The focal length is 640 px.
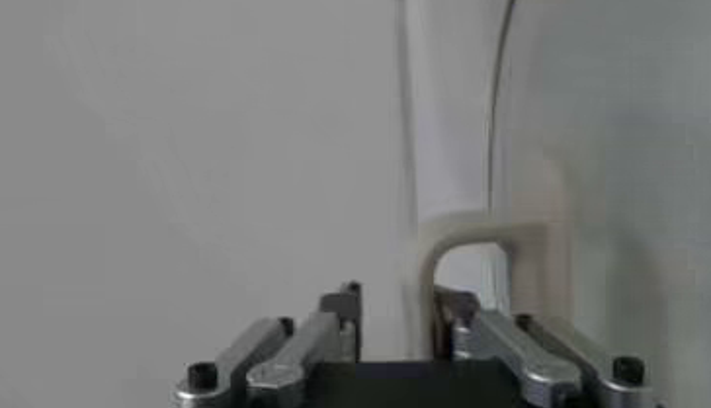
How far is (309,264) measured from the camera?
22.34 inches

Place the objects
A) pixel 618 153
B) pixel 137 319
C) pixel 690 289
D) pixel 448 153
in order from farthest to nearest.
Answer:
pixel 137 319
pixel 448 153
pixel 618 153
pixel 690 289

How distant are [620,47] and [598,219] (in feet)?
0.249

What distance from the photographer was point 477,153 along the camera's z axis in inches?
14.60

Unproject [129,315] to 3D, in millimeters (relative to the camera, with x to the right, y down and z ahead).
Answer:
(-192, 94, 557)

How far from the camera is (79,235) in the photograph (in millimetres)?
536

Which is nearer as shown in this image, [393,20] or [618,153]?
[618,153]

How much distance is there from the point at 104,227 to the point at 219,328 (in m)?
0.131

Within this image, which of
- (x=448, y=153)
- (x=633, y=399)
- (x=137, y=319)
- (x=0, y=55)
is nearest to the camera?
(x=633, y=399)

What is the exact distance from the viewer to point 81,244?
0.538 meters

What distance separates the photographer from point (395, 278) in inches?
22.82

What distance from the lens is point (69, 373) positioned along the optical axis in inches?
22.11

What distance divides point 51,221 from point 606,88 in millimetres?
462

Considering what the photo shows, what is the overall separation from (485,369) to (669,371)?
0.068 m

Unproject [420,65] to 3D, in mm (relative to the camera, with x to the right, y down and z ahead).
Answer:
(49, -105, 477)

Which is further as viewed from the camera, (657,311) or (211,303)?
(211,303)

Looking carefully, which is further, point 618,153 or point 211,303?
point 211,303

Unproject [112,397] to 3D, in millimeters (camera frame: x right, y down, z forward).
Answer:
(-211, 166, 572)

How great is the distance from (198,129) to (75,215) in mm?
123

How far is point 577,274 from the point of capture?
272 millimetres

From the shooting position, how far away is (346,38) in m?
0.526

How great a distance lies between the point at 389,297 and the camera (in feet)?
1.914

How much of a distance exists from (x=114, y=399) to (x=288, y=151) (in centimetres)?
26.4
